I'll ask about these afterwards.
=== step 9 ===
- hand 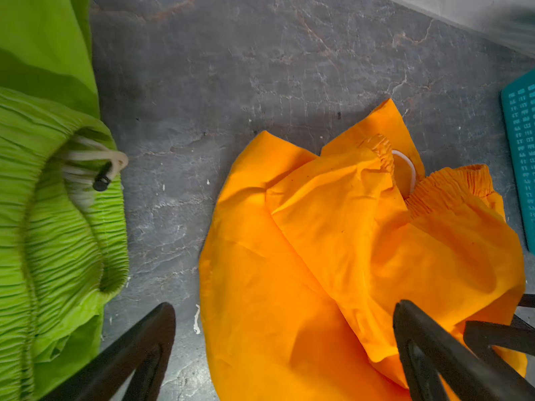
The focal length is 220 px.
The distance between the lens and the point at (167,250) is 217 mm.
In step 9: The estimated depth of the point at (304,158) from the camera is 219 mm.
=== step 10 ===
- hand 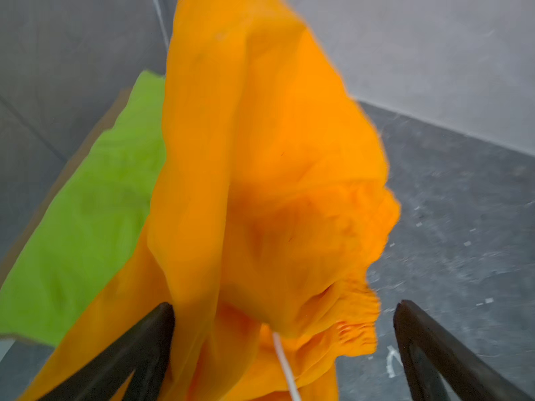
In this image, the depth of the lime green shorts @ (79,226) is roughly 192 mm.
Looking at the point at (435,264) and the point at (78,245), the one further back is the point at (435,264).
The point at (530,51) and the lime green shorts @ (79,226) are 598 mm apart.
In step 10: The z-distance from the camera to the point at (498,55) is 312 mm.
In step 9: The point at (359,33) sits 283 mm from the camera.
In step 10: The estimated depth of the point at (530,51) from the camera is 297 mm.
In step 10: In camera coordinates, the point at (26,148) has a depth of 262 mm.
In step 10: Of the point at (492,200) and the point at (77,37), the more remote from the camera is the point at (492,200).
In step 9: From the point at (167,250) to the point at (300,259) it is 122 mm.
